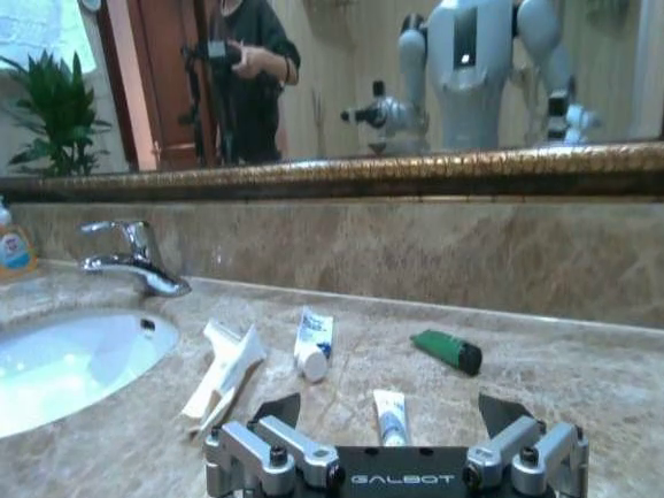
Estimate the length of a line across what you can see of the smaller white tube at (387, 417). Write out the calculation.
Actual size ≈ 2.9 cm
Edges: (377, 419), (406, 415)
Apparent size = sqrt((406 - 377)^2 + (419 - 415)^2) = 29 px
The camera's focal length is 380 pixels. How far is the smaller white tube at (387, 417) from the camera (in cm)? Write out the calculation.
Depth = focal length * actual size / apparent size = 380 * 2.9 / 29 = 38.0 cm
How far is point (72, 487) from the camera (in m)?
0.34
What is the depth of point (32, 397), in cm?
52.3
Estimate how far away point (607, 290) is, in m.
0.49
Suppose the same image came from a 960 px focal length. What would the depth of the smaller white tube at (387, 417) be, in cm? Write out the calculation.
Depth = focal length * actual size / apparent size = 960 * 2.9 / 29 = 96.0 cm
